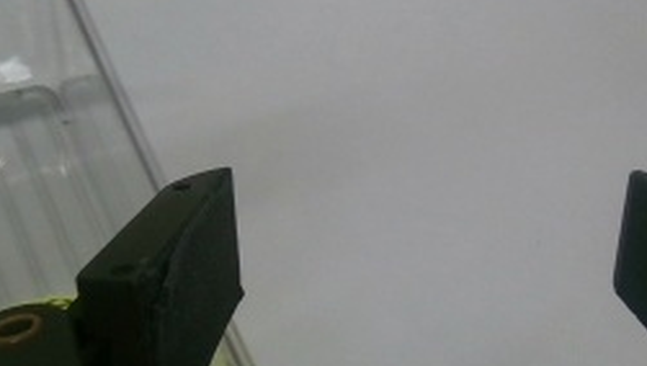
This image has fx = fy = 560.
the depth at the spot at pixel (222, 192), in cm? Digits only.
9.6
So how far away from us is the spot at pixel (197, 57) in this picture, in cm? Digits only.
22.8
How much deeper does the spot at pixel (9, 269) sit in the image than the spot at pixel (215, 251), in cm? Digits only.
8.5
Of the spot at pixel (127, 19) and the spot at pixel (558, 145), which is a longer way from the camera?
spot at pixel (558, 145)
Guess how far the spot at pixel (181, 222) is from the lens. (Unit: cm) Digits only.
8.2
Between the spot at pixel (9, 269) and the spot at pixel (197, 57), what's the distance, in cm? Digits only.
10.2
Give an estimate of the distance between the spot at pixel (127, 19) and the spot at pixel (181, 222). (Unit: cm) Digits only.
17.0
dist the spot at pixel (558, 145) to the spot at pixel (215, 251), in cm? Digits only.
22.3
